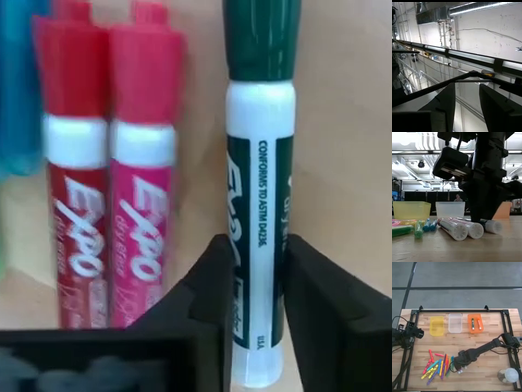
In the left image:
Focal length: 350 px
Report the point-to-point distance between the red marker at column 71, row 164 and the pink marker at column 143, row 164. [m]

about 0.020 m

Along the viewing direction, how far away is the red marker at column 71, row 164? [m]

about 0.099 m

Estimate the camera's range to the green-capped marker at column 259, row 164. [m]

about 0.083 m

